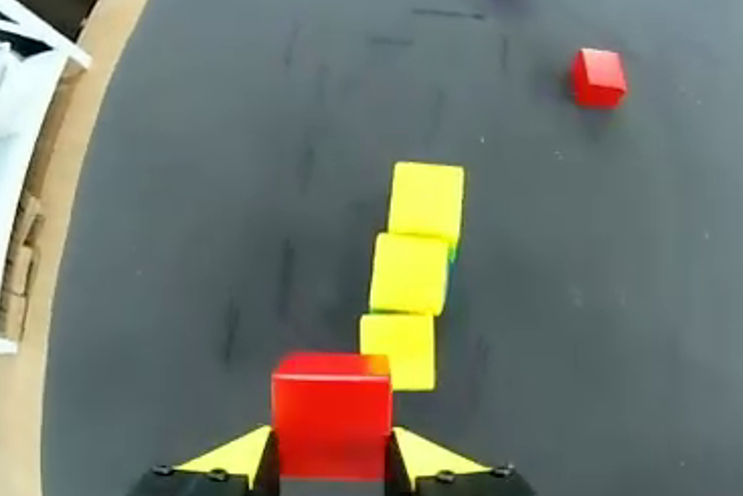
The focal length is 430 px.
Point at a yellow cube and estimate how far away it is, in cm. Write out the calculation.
Position in the image: (399, 339)
Endpoints: (397, 314), (397, 389)
Apparent span = 389 − 314 = 75 px
Real span ≈ 3.1 cm
Depth = focal length × real span / apparent span = 430 × 3.1 / 75 = 17.8 cm
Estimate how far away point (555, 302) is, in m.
0.24
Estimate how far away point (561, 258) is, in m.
0.24
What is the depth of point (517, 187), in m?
0.25
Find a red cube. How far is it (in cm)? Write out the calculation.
Position in the image: (333, 399)
Endpoints: (272, 416), (389, 416)
Apparent span = 389 − 272 = 117 px
Real span ≈ 3.1 cm
Depth = focal length × real span / apparent span = 430 × 3.1 / 117 = 11.4 cm
